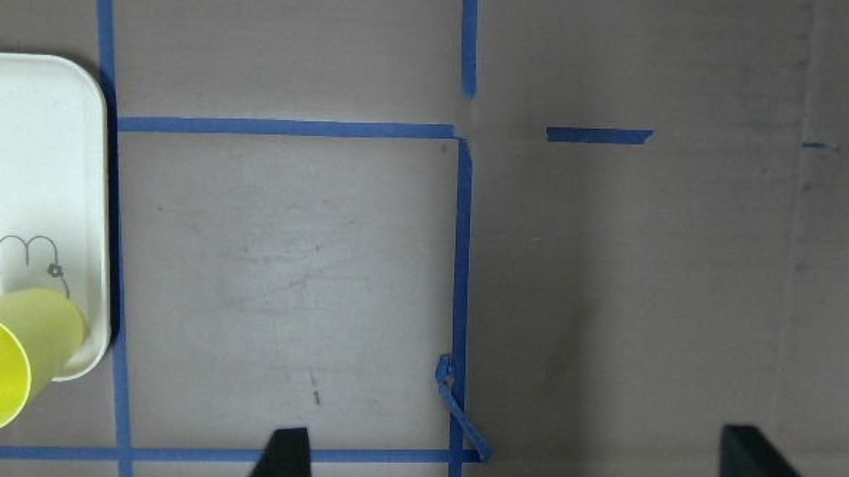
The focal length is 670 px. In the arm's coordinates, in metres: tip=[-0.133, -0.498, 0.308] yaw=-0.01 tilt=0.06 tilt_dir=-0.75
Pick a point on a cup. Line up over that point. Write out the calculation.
Cup: at (44, 328)
Spot straight below the gripper: (466, 212)
Error right in the picture ≈ -0.266 m
Error up in the picture ≈ -0.061 m
Picture right, in the arm's axes = (cos(yaw), sin(yaw)) = (cos(-0.01), sin(-0.01)) = (1.000, -0.010)
Picture up, in the arm's axes = (-sin(yaw), cos(yaw)) = (0.010, 1.000)
Move = error right × picture right + error up × picture up = -0.266 × (1.000, -0.010) + (-0.061) × (0.010, 1.000) = (-0.267, -0.058) m
Goal = tip + move = (-0.133, -0.498) + (-0.267, -0.058) = (-0.400, -0.556) m
Length of the move = √((-0.267)² + (-0.058)²) = 0.273 m
Already lined up (within 0.02 m)? 0.273 ≥ 0.02, so no
